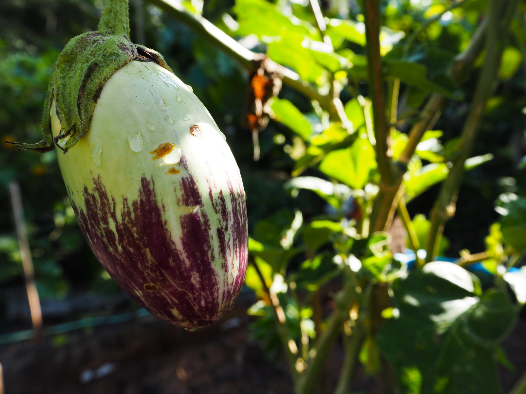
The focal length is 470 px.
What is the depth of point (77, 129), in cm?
18.2
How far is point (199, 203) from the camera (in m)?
0.180
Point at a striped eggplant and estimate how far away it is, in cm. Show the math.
Location: (160, 195)
Edge pixels: (118, 69), (200, 325)
Apparent size = sqrt((200 - 118)**2 + (325 - 69)**2) = 269 px
Actual size ~ 10.5 cm
Distance = focal length * actual size / apparent size = 470 * 10.5 / 269 = 18.3 cm
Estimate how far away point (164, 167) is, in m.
0.176
